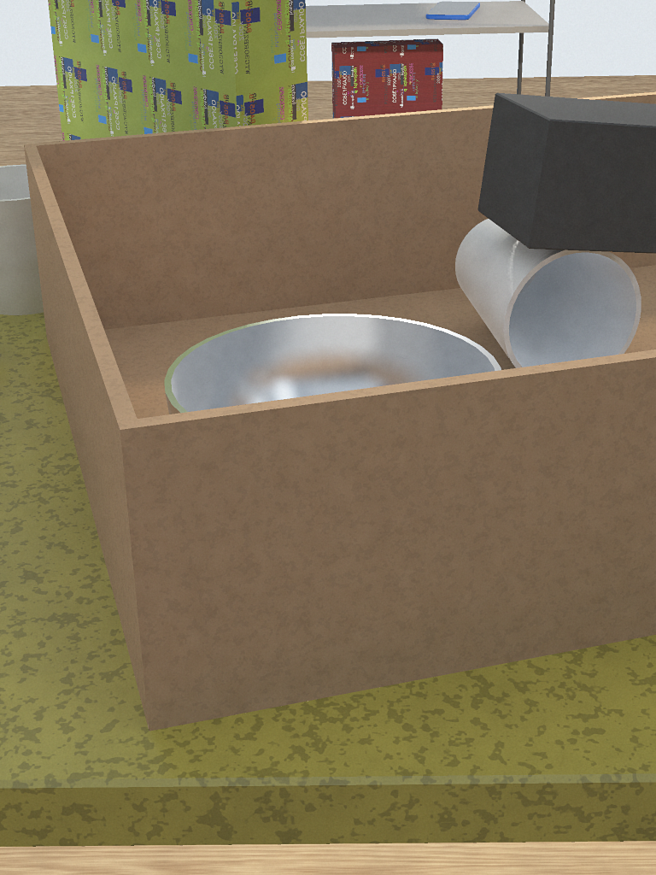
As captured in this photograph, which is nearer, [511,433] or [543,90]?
[511,433]

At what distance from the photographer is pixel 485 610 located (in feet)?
1.630

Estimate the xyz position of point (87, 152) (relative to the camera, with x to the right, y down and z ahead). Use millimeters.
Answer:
(-140, -166, 777)

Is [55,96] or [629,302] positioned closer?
[629,302]

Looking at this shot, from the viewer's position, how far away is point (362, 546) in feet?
1.540

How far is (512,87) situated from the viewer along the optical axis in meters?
4.995

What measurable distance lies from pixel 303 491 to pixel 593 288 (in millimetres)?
361

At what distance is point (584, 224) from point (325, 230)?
8.06 inches

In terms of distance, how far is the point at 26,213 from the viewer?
820 mm

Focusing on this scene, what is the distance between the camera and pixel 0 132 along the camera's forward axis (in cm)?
448.3

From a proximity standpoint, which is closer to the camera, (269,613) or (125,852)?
(269,613)

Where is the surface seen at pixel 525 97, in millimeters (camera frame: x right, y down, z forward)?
(106, -183, 717)

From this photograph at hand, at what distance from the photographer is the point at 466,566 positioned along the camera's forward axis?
1.594ft

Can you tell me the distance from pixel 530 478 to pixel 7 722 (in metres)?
0.209

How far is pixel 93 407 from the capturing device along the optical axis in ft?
1.715

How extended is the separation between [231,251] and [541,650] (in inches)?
15.64

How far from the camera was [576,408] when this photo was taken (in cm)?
47.0
